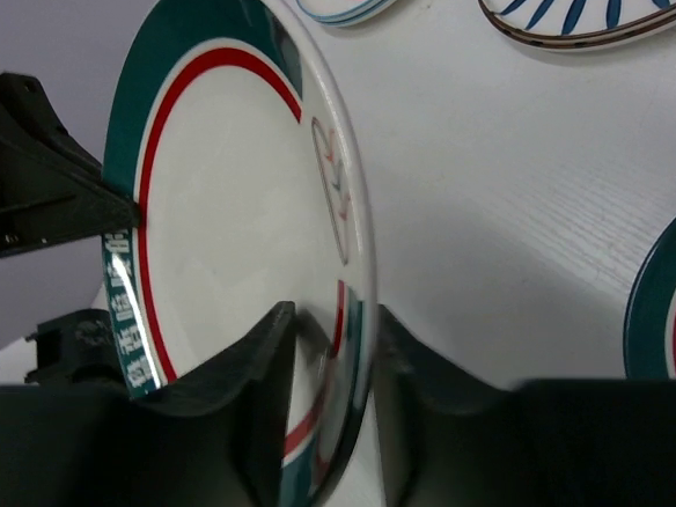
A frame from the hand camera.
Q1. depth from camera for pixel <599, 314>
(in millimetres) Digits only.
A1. 254

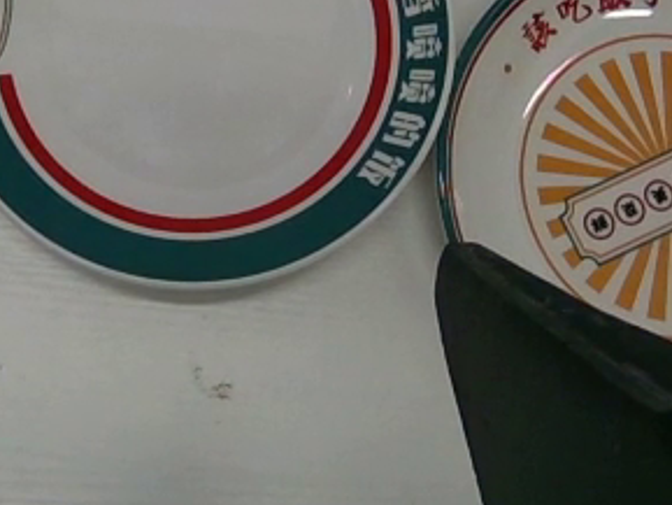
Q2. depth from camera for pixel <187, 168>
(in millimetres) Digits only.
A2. 351

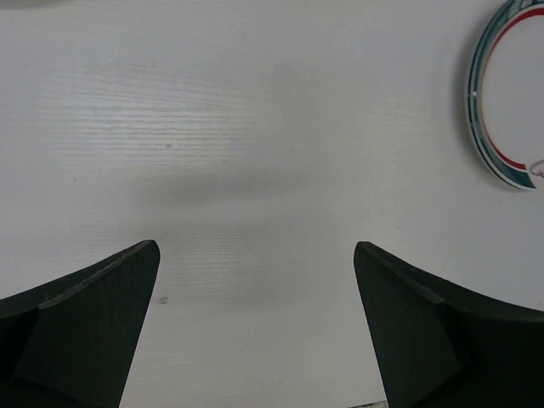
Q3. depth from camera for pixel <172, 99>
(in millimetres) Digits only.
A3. 258

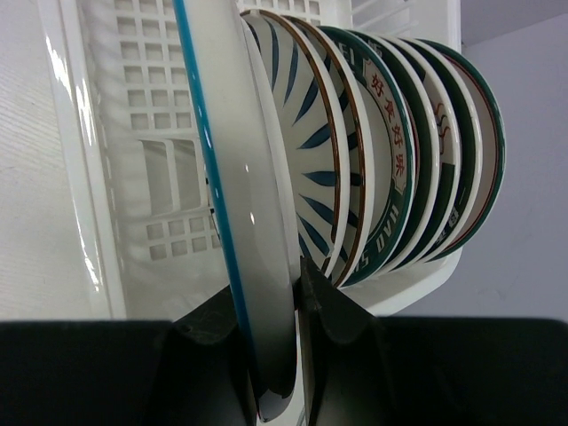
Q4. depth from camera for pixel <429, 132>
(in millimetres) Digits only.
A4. 212

